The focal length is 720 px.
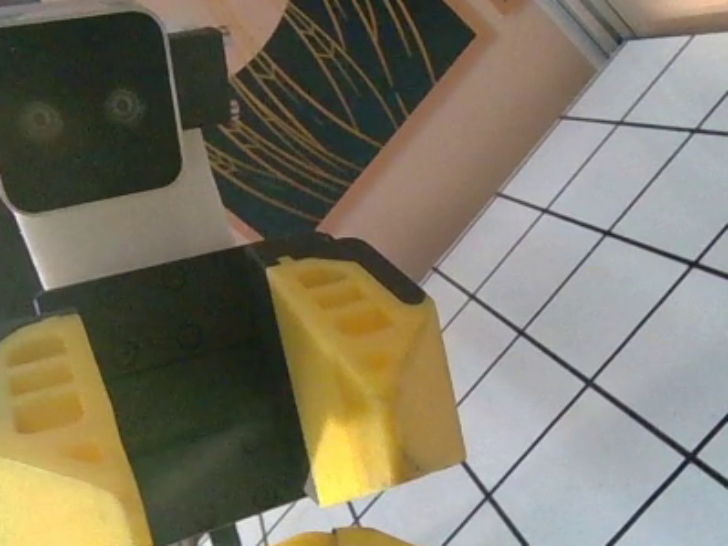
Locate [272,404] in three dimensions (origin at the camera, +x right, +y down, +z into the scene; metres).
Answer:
(-0.024, 0.034, 0.183)

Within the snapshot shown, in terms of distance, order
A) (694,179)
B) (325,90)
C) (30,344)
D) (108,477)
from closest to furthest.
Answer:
(108,477) < (30,344) < (694,179) < (325,90)

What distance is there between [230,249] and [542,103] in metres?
0.687

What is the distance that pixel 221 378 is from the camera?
0.178 metres

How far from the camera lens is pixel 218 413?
17.7 centimetres

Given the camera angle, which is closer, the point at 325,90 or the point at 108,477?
the point at 108,477

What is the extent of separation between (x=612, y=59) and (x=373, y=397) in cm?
71.5

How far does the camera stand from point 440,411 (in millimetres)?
130

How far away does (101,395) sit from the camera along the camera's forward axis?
119 millimetres

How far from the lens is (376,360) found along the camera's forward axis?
0.124 metres

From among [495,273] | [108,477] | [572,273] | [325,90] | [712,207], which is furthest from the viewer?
[325,90]

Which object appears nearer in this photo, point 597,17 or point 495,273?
point 495,273

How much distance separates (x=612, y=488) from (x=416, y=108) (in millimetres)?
476

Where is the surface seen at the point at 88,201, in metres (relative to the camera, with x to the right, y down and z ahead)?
(-0.066, -0.017, 0.169)

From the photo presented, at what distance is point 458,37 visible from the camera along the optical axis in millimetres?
765

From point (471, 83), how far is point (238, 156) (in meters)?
0.259

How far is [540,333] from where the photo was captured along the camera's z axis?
21.67 inches

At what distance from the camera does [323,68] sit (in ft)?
2.432

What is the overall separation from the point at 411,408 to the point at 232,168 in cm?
65.3

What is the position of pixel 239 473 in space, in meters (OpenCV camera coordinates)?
(-0.031, 0.051, 0.178)

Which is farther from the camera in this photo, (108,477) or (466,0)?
(466,0)

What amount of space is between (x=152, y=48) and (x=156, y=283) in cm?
5.4

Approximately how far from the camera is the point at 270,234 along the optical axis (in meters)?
0.766
